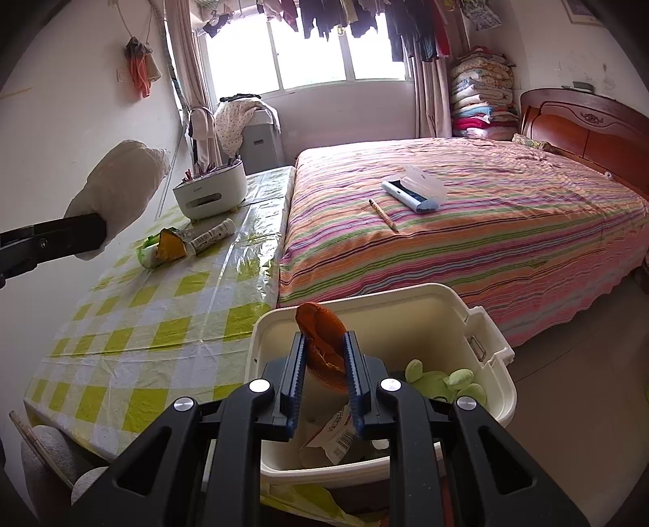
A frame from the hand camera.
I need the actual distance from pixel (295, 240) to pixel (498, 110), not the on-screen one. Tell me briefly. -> A straight line from pixel (295, 240) to pixel (498, 110) would be 252.3 cm long.
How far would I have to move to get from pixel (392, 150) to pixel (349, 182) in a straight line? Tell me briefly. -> The distance from pixel (392, 150) to pixel (349, 182) is 55.2 cm.
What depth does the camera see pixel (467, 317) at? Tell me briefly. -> Pixel (467, 317) lies at roughly 21.5 cm from the camera.
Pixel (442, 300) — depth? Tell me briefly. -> In this image, the depth of pixel (442, 300) is roughly 24.9 cm.
